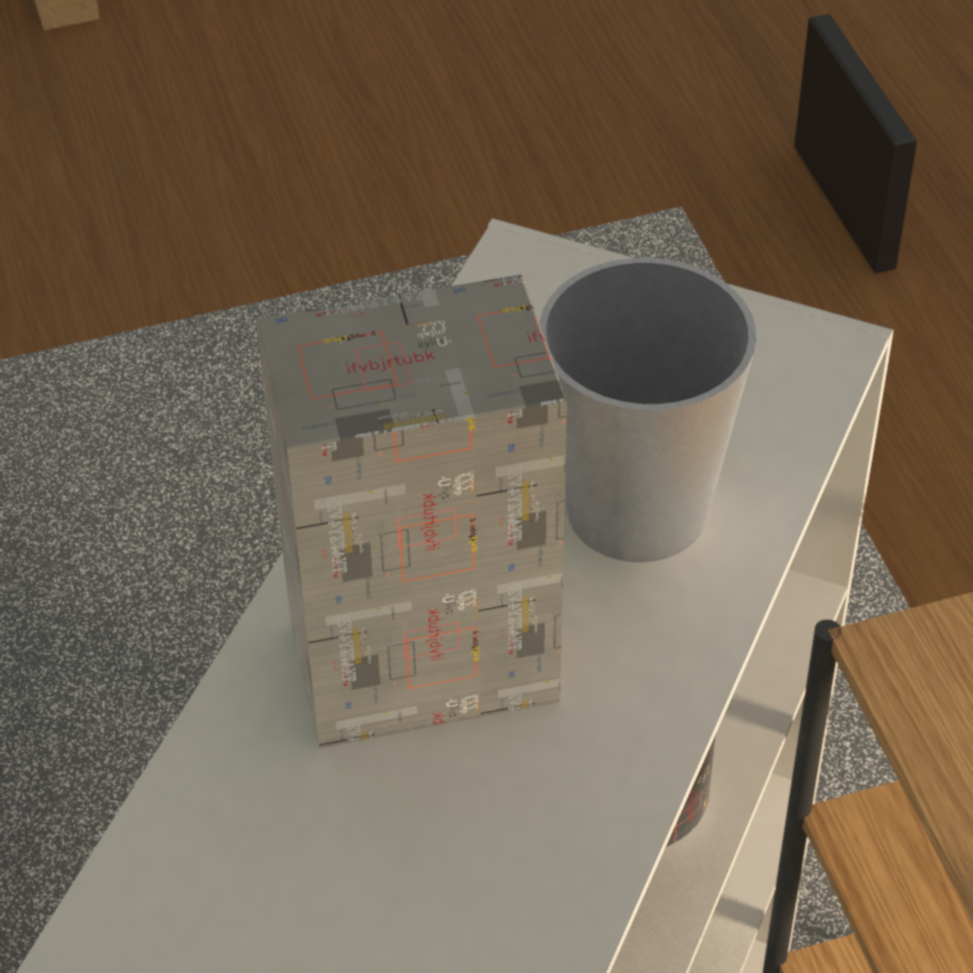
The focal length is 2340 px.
The camera is separated from the box located at 419,505 by 32 in.
Looking through the camera, the cup located at 646,357 is about 38 in away.
The distance from the camera to point 909,907 is 45 in.
In terms of distance to the camera, between point 839,496 and point 383,168 the larger belongs to point 383,168.
The image puts point 497,380 at a depth of 32 in.
Of point 340,489 and point 764,947, the camera is farther from point 764,947.
The distance of the cup located at 646,357 from the box located at 419,505 is about 7 in.
The Euclidean distance from point 383,168 to point 764,947 measures 76 in.
